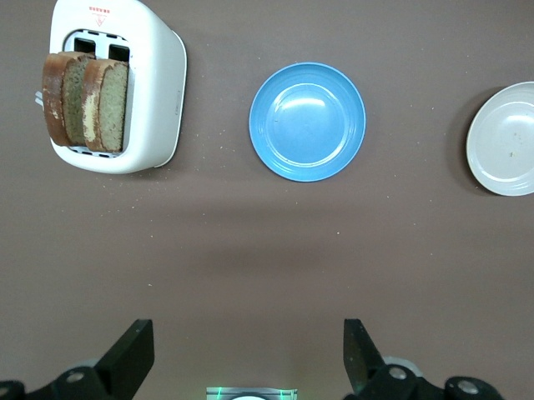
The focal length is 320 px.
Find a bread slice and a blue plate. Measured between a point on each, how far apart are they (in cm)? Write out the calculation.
Bread slice: pixel (106, 75), depth ≈ 34.4 cm
Blue plate: pixel (306, 121), depth ≈ 56.5 cm
Gap in the image plane ≈ 24.0 cm
Depth gap = 56.5 - 34.4 = 22.1 cm
Total distance = √(gap in the image plane² + depth gap²) = √(24.0² + 22.1²) = 32.6 cm
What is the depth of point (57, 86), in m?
0.333
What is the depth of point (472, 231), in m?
0.625
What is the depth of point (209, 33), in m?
0.536
